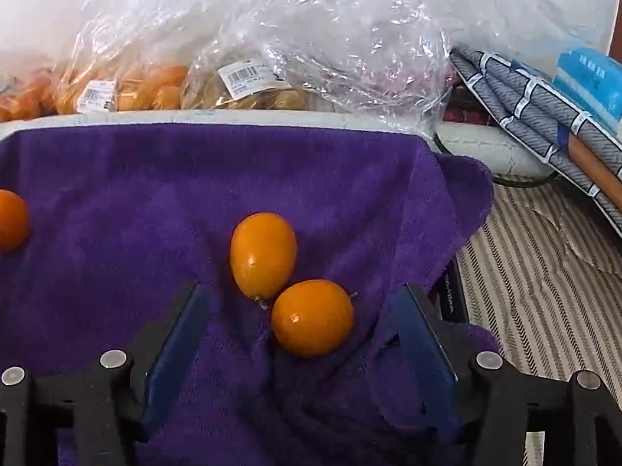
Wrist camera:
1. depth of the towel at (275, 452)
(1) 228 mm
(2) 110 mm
(2)
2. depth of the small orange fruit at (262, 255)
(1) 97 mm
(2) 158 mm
(2)
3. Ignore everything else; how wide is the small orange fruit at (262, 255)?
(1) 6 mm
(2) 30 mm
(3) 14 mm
(2)
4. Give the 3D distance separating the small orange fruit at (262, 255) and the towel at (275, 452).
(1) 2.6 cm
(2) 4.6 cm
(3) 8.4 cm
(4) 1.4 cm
(3)
